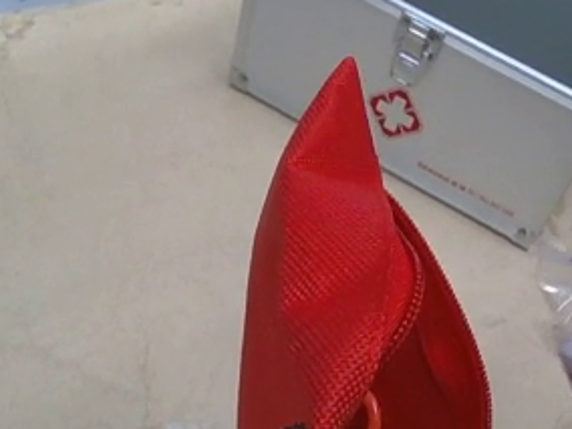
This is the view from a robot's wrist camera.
Let me know the depth of the spot at (198, 321).
(a) 45.2 in
(b) 28.0 in
(c) 17.3 in
Answer: (c)
Let me know the depth of the spot at (29, 244).
(a) 6.1 in
(b) 10.5 in
(c) 18.0 in
Answer: (c)
Let me know the depth of the spot at (343, 15).
(a) 82.5 in
(b) 20.3 in
(c) 10.1 in
(d) 40.9 in
Answer: (b)
Let me know the depth of the spot at (291, 262).
(a) 10.5 in
(b) 17.7 in
(c) 6.2 in
(d) 29.7 in
Answer: (c)
Let me know the depth of the spot at (357, 15).
(a) 32.3 in
(b) 20.1 in
Answer: (b)
Let me know the depth of the spot at (164, 141).
(a) 21.3 in
(b) 36.0 in
Answer: (a)
Let me know the depth of the spot at (315, 355).
(a) 10.9 in
(b) 2.6 in
(c) 1.3 in
(d) 5.4 in
Answer: (d)
Estimate how far the spot at (315, 355) lies from the spot at (198, 321) in the physical scene.
(a) 3.3 in
(b) 6.4 in
(c) 1.7 in
(d) 12.2 in
Answer: (d)
